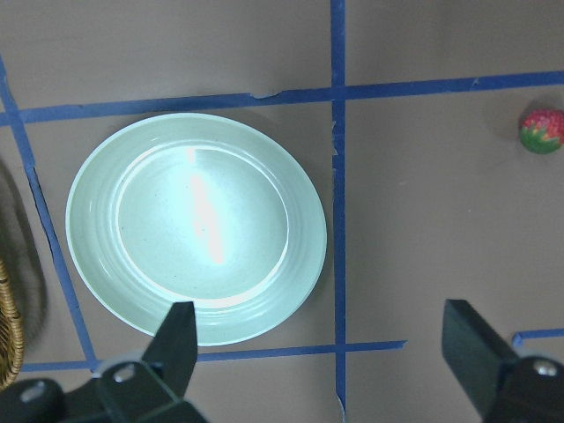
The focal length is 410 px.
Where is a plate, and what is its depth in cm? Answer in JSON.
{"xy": [190, 207], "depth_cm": 32.5}
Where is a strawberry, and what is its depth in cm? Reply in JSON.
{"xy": [541, 134], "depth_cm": 28.8}
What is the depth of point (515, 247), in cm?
35.2
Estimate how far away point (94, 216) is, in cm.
31.8
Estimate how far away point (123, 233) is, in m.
0.33
